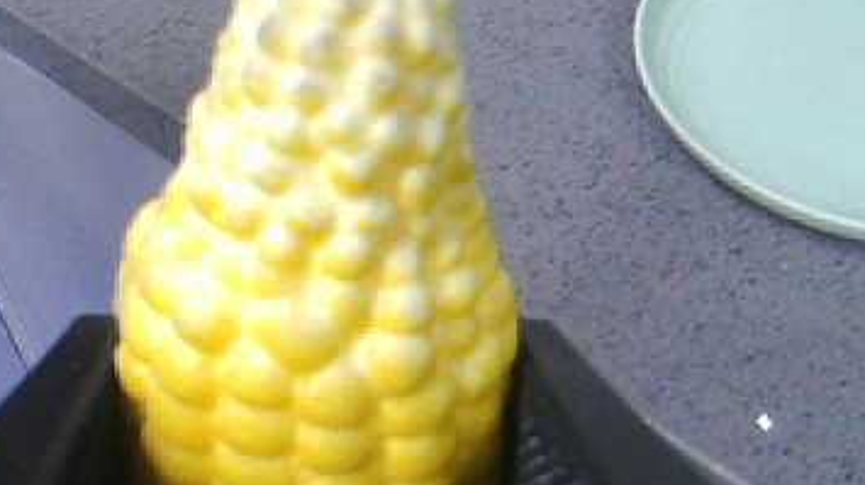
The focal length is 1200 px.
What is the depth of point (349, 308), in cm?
9.8
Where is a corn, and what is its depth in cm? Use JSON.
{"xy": [315, 291], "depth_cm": 9.8}
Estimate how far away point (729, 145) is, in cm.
49.5
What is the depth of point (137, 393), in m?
0.104
